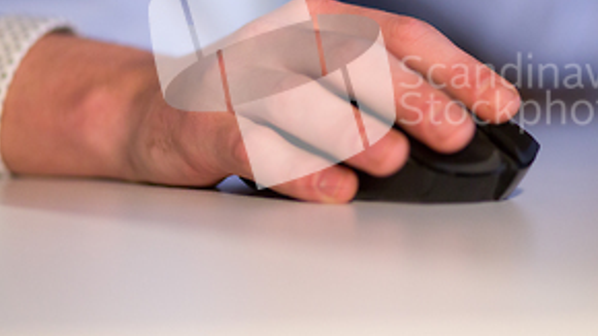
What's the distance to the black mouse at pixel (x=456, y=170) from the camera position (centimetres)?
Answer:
About 35.2 cm
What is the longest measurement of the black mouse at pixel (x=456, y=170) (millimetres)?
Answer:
About 98 mm
